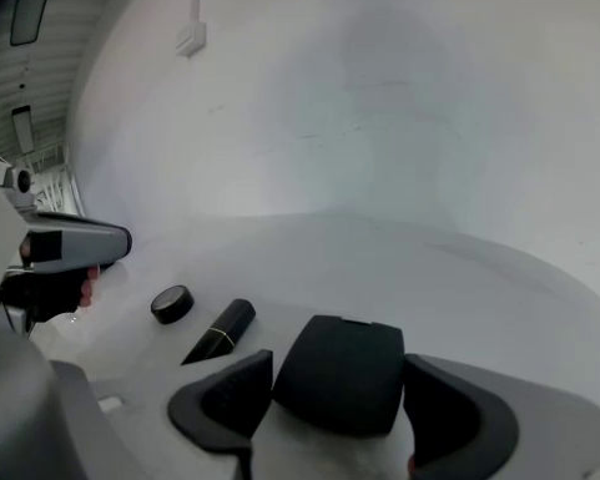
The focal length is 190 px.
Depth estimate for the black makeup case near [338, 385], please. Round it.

Approximately 0.09 metres.

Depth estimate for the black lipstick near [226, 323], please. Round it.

Approximately 0.14 metres.

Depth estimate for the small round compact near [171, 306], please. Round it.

Approximately 0.18 metres.

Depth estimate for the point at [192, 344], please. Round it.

Approximately 0.15 metres.

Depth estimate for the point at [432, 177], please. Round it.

Approximately 0.31 metres.

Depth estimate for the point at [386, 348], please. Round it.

Approximately 0.10 metres.

